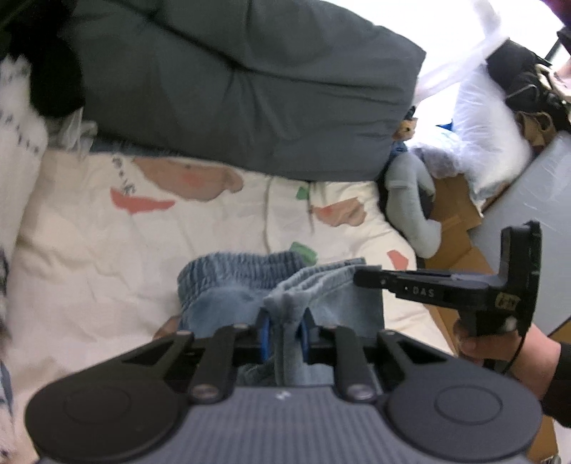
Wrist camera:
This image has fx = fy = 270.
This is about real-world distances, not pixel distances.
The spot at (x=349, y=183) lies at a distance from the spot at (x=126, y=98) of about 19.6 inches.
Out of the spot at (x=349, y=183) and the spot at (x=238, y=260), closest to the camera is the spot at (x=238, y=260).
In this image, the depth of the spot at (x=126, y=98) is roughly 11.2 inches.
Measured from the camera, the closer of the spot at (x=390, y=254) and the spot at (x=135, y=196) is the spot at (x=135, y=196).
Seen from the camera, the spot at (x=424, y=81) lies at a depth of 22.8 inches.
